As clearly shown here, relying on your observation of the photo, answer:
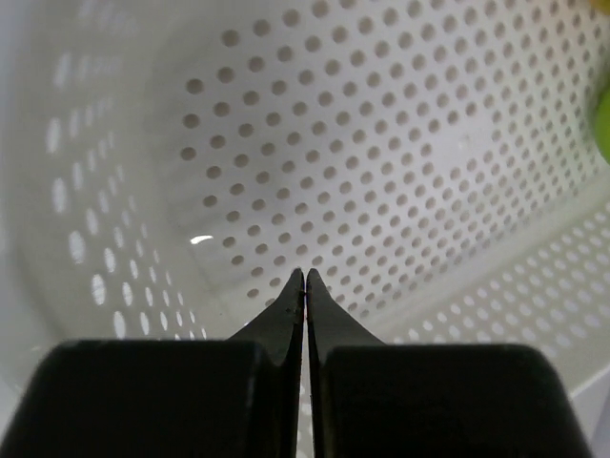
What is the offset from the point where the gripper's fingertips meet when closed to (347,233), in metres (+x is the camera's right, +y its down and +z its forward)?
(0.023, -0.014, 0.046)

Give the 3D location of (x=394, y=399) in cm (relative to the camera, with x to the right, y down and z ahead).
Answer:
(0.7, 1.4, 3.1)

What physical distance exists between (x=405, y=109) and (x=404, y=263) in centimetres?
9.2

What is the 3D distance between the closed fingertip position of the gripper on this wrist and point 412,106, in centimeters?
9.6

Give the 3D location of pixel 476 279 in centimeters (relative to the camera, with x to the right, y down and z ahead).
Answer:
(12.0, 3.7, 26.1)

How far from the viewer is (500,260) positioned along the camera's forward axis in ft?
0.871

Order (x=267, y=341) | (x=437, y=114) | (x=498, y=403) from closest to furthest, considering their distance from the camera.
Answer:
1. (x=498, y=403)
2. (x=267, y=341)
3. (x=437, y=114)

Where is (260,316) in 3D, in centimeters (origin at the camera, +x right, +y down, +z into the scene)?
(-1.2, 2.3, 9.6)

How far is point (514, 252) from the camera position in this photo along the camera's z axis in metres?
0.268

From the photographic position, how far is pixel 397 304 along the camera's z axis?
0.236 meters

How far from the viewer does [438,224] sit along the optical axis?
0.727ft

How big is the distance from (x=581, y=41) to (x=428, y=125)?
0.109m

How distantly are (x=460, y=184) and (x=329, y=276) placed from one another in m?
0.093

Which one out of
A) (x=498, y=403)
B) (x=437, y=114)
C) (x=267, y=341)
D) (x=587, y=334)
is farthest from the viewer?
(x=587, y=334)

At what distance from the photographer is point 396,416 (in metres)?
0.030

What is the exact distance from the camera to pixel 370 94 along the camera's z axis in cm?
16.6

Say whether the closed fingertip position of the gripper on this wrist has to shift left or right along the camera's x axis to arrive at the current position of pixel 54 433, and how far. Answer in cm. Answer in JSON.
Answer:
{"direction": "left", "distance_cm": 1.8}

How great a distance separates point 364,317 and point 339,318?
0.459 ft

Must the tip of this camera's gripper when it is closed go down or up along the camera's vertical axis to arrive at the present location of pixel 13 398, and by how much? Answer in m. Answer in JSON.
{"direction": "down", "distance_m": 0.047}

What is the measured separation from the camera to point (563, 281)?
0.263 meters

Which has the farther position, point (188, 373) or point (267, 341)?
point (267, 341)

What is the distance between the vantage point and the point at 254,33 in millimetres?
136

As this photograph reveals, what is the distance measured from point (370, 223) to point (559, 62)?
0.141 metres

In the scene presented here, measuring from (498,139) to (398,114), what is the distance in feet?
0.248

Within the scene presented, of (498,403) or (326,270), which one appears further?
(326,270)

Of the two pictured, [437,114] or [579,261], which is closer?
[437,114]

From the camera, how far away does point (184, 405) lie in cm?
3.1
